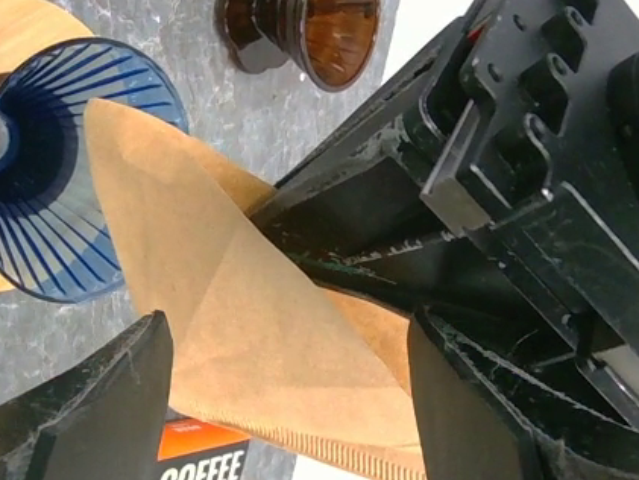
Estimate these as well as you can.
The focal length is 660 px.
The distance between the lens and point (181,477) is 19.5 in.
Point (612,135) appears at a camera distance of 4.3 in.
From the viewpoint of this photo, point (82,11) is 15.3 in away.
From where the picture was taken, point (337,72) is about 20.0 in away.
From where the picture was taken, point (440,249) is about 5.6 in away.
